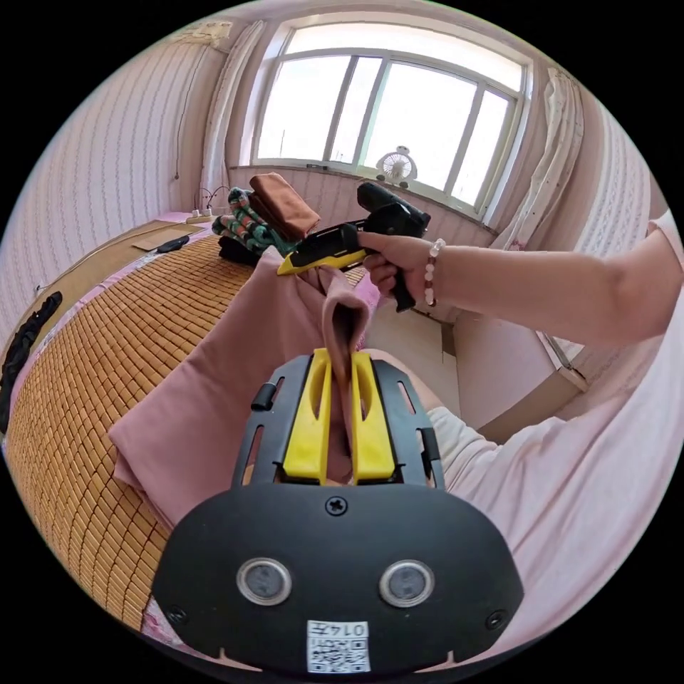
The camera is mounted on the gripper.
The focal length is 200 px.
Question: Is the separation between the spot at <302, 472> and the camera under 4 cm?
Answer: no

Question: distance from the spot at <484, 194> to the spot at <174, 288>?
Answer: Close to 157.0 cm.

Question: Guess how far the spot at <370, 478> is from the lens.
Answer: About 6.0 cm from the camera.

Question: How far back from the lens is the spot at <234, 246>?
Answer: 51.7 cm.

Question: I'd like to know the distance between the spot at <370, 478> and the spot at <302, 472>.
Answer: It's about 2.3 cm.

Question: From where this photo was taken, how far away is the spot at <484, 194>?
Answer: Close to 80.2 cm.

